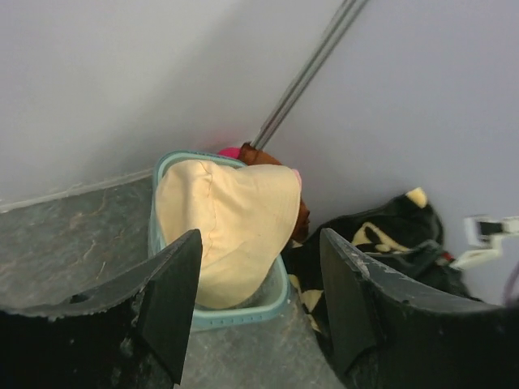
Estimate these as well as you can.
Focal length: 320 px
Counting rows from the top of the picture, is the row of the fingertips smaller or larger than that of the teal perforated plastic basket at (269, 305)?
smaller
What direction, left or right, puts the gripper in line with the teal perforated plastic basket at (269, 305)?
right
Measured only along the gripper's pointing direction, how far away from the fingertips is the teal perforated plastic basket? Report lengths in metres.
0.086
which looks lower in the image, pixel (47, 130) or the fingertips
the fingertips
